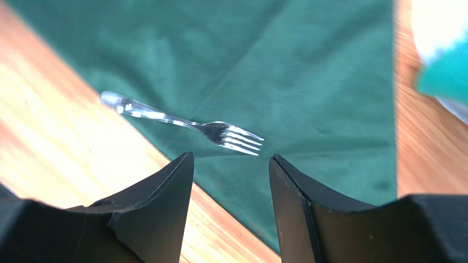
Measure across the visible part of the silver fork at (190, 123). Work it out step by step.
Actual size ≈ 17.0 cm
Edge pixels: (100, 94), (259, 146)
Apparent size = √((259 - 100)² + (146 - 94)²) = 167 px
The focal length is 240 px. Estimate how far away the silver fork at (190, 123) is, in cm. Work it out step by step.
Depth = focal length × actual size / apparent size = 240 × 17.0 / 167 = 24.4 cm
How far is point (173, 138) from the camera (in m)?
0.239
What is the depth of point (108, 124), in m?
0.240
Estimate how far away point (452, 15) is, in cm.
22.7
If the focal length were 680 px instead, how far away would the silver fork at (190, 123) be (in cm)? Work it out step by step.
Depth = focal length × actual size / apparent size = 680 × 17.0 / 167 = 69.2 cm
